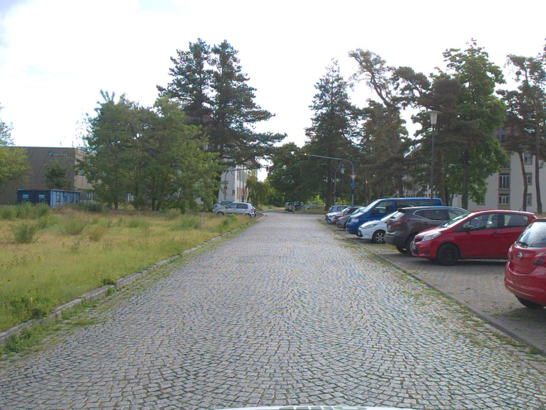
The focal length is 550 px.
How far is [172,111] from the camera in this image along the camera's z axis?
165 ft

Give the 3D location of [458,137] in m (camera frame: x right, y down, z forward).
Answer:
(16.47, -5.73, 48.19)

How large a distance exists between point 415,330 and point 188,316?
3.14m

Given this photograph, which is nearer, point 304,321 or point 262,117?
point 304,321

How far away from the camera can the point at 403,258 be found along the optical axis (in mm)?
17654

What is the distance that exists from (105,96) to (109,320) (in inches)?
1747

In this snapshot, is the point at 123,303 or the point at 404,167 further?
the point at 404,167

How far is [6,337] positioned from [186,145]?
47.1 m

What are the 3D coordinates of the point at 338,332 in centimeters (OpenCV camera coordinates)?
(79, 147, 667)

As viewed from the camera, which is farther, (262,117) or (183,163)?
(262,117)

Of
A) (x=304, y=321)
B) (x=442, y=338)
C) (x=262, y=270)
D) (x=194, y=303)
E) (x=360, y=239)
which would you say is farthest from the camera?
(x=360, y=239)

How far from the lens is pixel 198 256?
1716 centimetres

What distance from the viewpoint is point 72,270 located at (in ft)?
37.3

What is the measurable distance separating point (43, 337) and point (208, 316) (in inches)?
81.9

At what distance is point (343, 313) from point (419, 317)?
1.10m

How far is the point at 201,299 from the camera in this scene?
9156mm

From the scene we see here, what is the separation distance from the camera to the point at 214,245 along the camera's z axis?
2204 cm

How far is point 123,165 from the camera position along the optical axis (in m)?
46.1

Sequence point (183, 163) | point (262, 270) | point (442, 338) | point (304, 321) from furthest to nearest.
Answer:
point (183, 163)
point (262, 270)
point (304, 321)
point (442, 338)

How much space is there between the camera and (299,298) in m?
9.07

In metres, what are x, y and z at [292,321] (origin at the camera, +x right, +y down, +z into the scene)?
(0.26, 1.47, 7.31)

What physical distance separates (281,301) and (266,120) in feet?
213

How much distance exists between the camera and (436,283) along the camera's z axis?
11.6m
